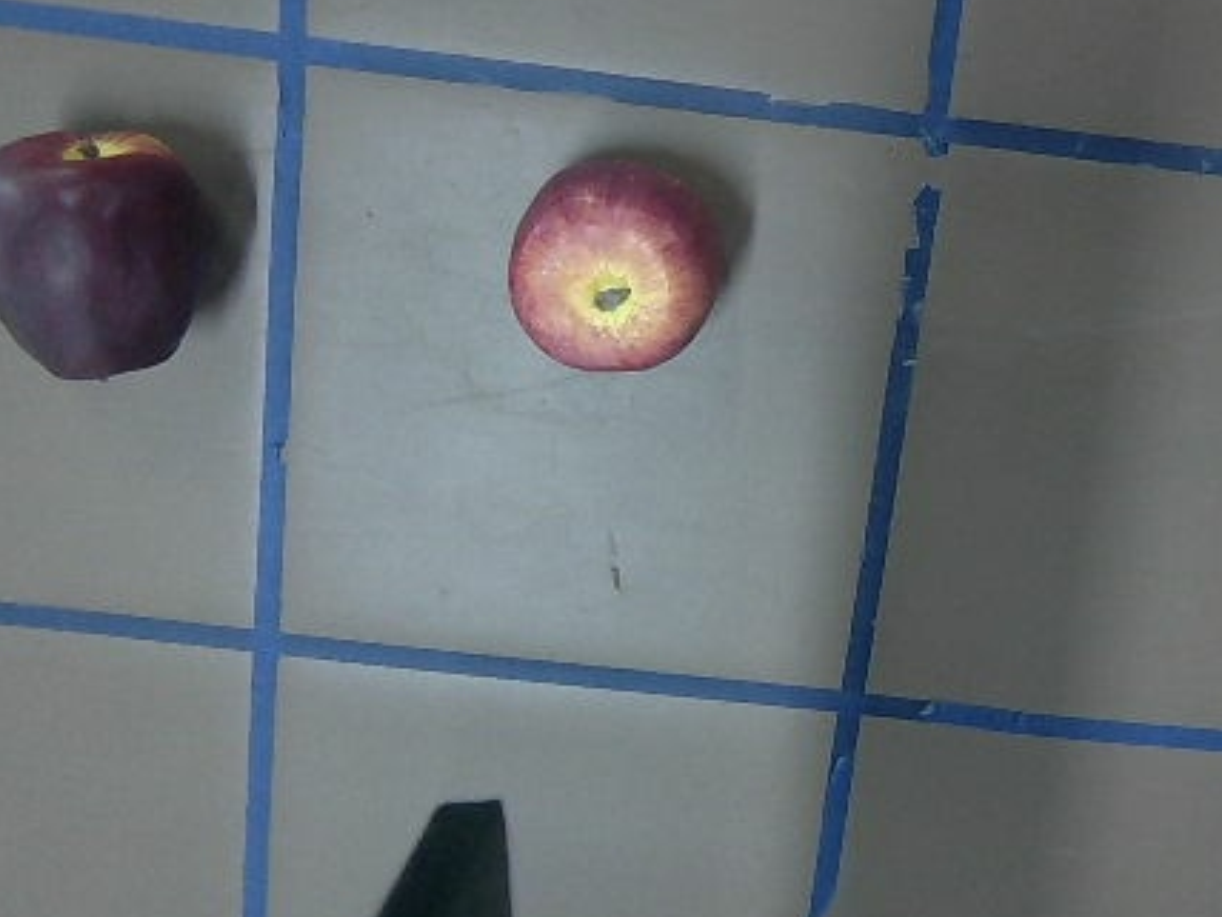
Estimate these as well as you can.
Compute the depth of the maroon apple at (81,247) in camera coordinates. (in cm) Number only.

43.8

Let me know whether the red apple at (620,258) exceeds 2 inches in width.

yes

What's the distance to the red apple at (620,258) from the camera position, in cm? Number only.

44.2

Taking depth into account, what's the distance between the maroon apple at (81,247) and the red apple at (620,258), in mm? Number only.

178

